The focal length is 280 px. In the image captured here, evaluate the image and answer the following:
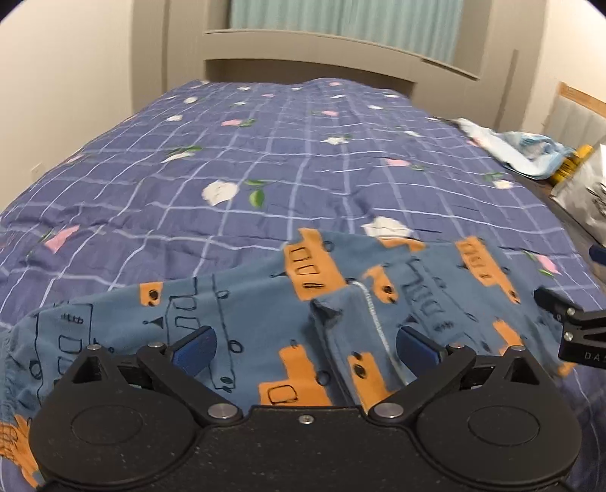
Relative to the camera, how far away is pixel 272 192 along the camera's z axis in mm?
323

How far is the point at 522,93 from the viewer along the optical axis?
1.403 metres

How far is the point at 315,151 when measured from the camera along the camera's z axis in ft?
1.505

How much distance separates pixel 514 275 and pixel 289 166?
0.319m

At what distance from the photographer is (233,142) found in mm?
450

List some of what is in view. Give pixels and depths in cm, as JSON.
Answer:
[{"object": "grey headboard", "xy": [341, 49], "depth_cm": 137.0}]

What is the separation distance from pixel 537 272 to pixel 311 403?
0.978 ft

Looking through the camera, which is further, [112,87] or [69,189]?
[112,87]

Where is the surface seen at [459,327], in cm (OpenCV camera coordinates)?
(10.5, 4.5, 17.1)

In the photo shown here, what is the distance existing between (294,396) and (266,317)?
6.2cm

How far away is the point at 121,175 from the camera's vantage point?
33.3 cm

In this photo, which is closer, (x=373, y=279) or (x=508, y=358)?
(x=508, y=358)

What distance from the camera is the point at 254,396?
14.3cm

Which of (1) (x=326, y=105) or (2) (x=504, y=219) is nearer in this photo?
(2) (x=504, y=219)

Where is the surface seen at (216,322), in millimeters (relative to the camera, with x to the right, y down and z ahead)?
(-58, 39, 174)

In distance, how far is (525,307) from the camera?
0.202 meters

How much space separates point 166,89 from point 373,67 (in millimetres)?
1343

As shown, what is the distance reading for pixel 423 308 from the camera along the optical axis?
0.182 meters
